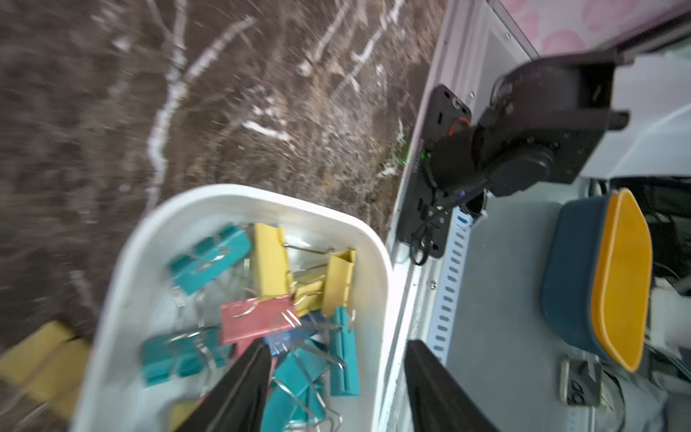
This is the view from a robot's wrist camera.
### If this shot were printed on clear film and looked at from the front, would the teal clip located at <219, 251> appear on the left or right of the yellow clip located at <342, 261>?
left

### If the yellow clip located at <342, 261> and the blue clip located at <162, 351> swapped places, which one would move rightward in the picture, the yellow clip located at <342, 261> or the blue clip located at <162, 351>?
the blue clip

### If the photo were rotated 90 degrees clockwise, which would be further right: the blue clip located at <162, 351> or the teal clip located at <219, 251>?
the teal clip

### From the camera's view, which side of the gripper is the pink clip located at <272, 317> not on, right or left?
right

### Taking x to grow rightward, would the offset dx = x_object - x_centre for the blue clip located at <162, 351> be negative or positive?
negative

